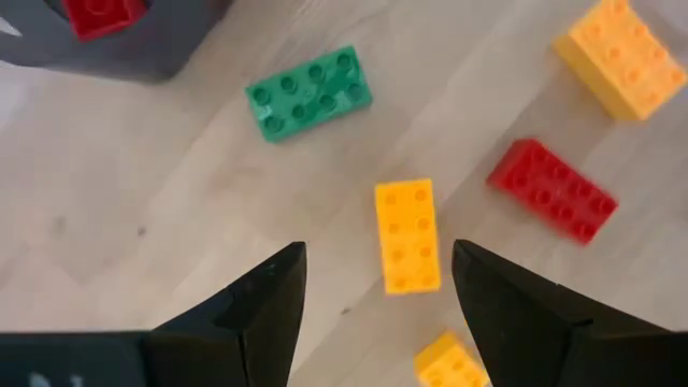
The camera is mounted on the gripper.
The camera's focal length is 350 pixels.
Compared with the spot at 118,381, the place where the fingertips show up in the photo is higher.
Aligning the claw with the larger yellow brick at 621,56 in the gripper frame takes 134 millimeters right and 63 millimeters up.
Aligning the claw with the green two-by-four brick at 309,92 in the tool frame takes 31 millimeters left and 44 millimeters up.
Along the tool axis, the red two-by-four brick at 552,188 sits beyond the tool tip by 85 millimeters.
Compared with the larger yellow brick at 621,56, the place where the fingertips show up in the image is lower.
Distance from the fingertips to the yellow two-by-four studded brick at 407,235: 87 millimeters.
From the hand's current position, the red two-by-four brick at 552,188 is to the right.
